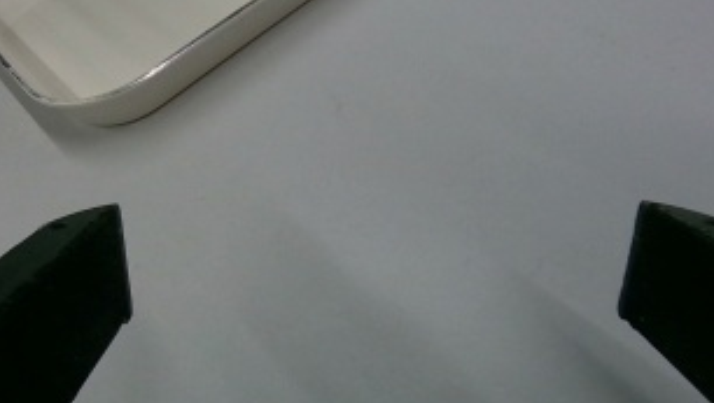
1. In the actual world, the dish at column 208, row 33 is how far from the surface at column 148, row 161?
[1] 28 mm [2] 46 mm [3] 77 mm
2
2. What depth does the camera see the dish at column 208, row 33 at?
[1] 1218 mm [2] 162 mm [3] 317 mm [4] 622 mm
2
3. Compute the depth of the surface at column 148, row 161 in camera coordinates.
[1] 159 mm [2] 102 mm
1
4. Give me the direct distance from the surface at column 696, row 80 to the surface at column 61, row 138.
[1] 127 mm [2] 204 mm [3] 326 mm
2
